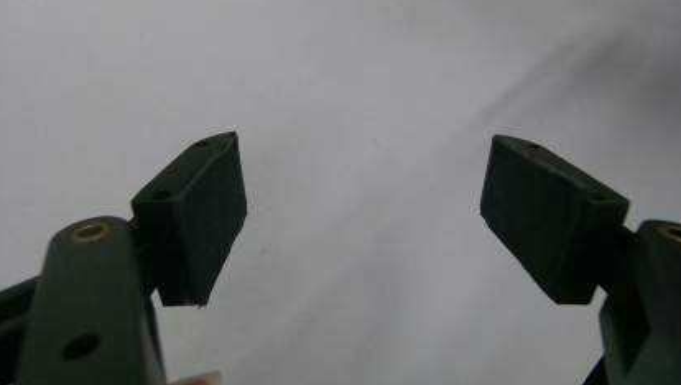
shallower of the point at <436, 362> and the point at <328, 32> ... The point at <436, 362>.
depth at the point at <601, 275> ... 80 mm.
the point at <448, 328> z-depth ... 161 mm.
d(the point at <206, 252>, the point at <523, 61>) ... 255 mm.
